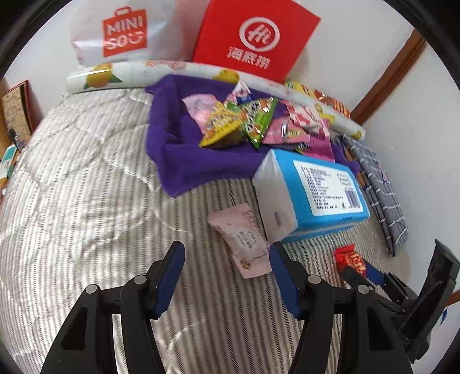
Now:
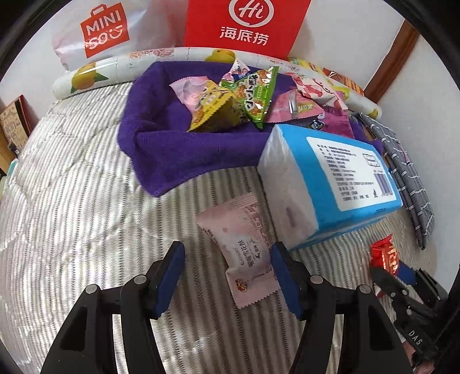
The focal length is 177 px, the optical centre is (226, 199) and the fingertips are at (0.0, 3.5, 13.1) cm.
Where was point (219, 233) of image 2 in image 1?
[225, 226]
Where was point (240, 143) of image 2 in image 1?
[243, 161]
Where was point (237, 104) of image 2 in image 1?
[241, 127]
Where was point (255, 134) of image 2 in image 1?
[254, 154]
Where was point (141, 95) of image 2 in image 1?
[163, 108]
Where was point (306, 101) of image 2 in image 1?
[296, 128]
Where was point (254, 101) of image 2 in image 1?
[254, 125]
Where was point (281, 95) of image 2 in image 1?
[276, 120]
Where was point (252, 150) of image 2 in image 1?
[251, 167]
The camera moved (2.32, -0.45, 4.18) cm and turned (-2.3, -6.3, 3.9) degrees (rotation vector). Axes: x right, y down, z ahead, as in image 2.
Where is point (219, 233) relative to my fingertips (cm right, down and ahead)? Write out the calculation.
In image 1: (225, 226)
Lens distortion: small
Without the rotation = (225, 226) rotated by (2.3, 6.3, -3.9) degrees = (246, 218)
Disparity in x = 246 - 219 = 27 px
Pixels from centre = 246 - 226 = 20 px
Depth = (focal length * move right - pixels from centre * move ahead) / disparity = (177 * 2.32 - 20 * 4.18) / 27 = (410.64 - 83.6) / 27 = 327.04 / 27 = 12.1 cm
Right of the camera = (x - centre x) * depth / focal length = (219 - 226) * 12.1 / 177 = -0.5 cm
Down from the camera = (y - centre y) * depth / focal length = (233 - 199) * 12.1 / 177 = 2.3 cm
From the fingertips = (right, down, depth) - fingertips = (-0.5, 2.3, 12.1) - (0.0, 3.5, 13.1) = (-0.5, -1.2, -1.0) cm
Between the fingers? maybe
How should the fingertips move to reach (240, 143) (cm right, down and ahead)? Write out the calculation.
In image 1: (243, 161)
Lens distortion: small
Without the rotation = (243, 161) rotated by (2.3, 6.3, -3.9) degrees = (260, 151)
Disparity in x = 260 - 240 = 20 px
Pixels from centre = 260 - 226 = 34 px
Depth = (focal length * move right - pixels from centre * move ahead) / disparity = (177 * 2.32 - 34 * 4.18) / 20 = (410.64 - 142.12) / 20 = 268.52 / 20 = 13.4 cm
Right of the camera ≈ 1.1 cm
Down from the camera ≈ -4.4 cm
From the fingertips = (right, down, depth) - fingertips = (1.1, -4.4, 13.4) - (0.0, 3.5, 13.1) = (1.1, -7.9, 0.3) cm
Between the fingers? no
